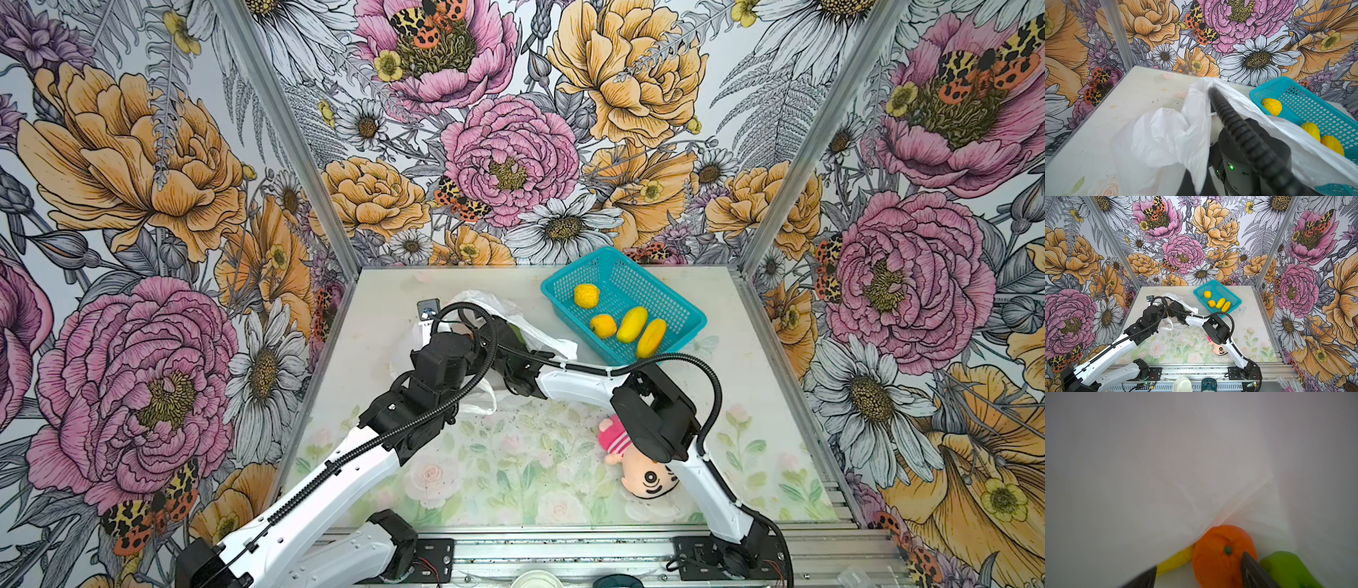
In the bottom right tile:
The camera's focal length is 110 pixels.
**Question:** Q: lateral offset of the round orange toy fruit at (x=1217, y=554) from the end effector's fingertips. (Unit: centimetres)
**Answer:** 1.9 centimeters right

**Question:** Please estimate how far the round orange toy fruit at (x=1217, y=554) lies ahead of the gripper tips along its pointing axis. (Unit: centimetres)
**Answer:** 0.6 centimeters

